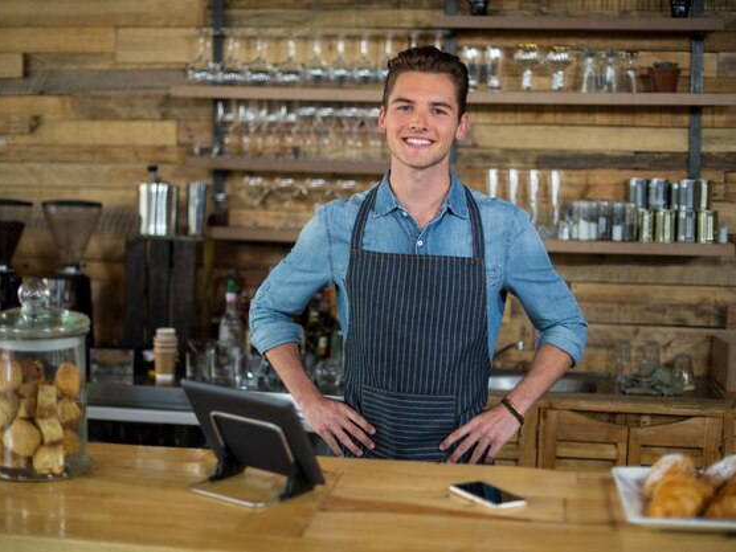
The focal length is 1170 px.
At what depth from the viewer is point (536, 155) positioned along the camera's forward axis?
4884 mm

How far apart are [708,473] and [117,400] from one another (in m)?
2.71

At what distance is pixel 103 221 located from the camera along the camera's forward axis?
5.14 meters

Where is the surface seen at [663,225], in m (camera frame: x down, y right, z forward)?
(-0.20, 1.17, 4.61)

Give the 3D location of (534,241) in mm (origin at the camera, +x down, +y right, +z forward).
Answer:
(-88, 424, 2973)

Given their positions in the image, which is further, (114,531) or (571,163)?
(571,163)

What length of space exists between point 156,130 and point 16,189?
709mm

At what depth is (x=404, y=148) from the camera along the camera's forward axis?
285cm

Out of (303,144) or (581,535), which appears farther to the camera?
(303,144)

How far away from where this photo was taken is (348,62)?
4863 mm

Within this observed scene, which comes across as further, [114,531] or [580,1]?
[580,1]

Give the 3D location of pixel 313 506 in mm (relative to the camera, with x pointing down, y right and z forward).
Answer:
(424, -101, 2144)

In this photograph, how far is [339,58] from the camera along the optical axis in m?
4.80

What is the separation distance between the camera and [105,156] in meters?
5.15

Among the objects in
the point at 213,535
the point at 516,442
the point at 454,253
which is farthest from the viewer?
the point at 516,442

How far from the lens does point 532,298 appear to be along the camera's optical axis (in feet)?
9.74

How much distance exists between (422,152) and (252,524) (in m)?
1.15

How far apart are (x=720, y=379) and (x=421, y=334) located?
2.05 metres

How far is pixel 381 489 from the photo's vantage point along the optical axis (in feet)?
7.38

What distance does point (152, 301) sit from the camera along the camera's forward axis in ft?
15.4

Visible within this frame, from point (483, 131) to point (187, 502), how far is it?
3.04m

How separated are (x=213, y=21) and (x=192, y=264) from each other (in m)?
1.08

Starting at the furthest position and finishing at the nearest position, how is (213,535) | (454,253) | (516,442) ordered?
(516,442) → (454,253) → (213,535)
